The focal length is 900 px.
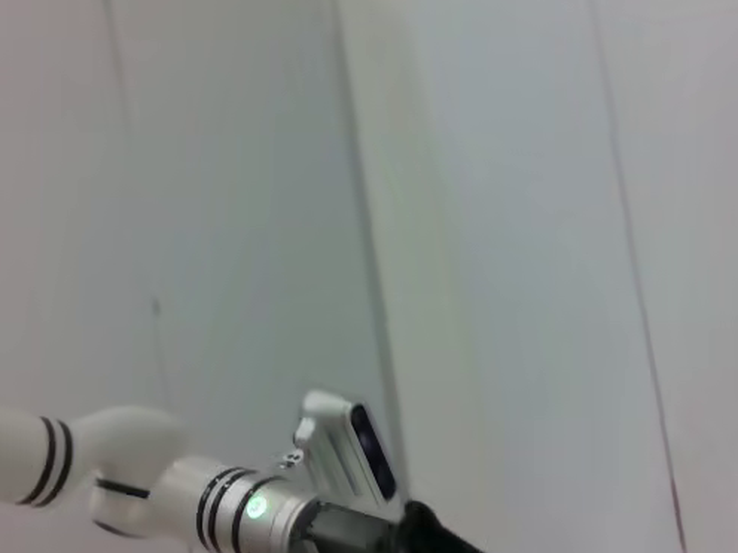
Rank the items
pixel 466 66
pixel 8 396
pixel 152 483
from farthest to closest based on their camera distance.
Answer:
pixel 8 396 → pixel 466 66 → pixel 152 483

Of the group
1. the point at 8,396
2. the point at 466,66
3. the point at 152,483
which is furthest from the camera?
the point at 8,396

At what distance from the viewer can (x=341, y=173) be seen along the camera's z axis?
146.2cm

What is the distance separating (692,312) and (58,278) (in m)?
1.048

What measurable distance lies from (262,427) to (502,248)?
64.5 cm

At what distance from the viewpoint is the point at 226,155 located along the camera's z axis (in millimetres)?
1452

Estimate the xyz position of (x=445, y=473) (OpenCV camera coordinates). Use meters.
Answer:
(0.100, 0.257, 1.166)

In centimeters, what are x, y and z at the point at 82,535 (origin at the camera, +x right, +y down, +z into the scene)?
(-44.5, 40.4, 140.3)

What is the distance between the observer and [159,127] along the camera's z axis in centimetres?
144.7

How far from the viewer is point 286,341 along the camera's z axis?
1444 mm

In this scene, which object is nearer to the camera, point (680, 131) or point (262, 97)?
point (680, 131)

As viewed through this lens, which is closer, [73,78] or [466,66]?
[466,66]

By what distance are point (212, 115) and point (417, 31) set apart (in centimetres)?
47.2

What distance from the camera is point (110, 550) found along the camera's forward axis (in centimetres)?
140.6

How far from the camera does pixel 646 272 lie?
709 millimetres

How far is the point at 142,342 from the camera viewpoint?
142.7 centimetres

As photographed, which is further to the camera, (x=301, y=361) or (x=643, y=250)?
(x=301, y=361)

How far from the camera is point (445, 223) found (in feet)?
3.544

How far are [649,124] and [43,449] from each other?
48.9 centimetres

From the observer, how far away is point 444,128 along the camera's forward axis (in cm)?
105.3

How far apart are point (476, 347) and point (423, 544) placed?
0.531 metres

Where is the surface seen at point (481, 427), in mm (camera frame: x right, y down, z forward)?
(130, 175, 1038)

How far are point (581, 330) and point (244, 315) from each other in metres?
0.744
